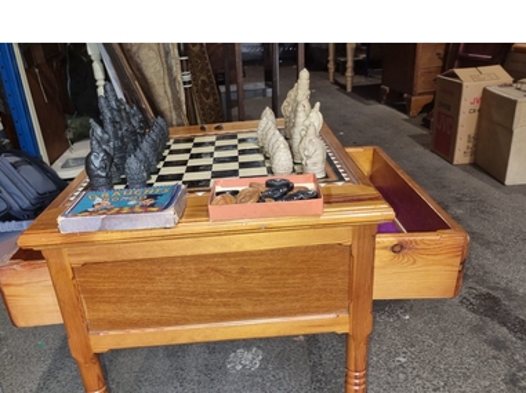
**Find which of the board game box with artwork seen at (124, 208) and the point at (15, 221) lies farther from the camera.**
The point at (15, 221).

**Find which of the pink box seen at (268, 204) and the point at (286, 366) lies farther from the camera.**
The point at (286, 366).

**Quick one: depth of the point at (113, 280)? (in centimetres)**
115.7 centimetres.

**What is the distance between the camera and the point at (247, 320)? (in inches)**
47.3 inches.

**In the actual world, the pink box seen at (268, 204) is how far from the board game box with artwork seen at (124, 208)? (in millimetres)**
219 millimetres.

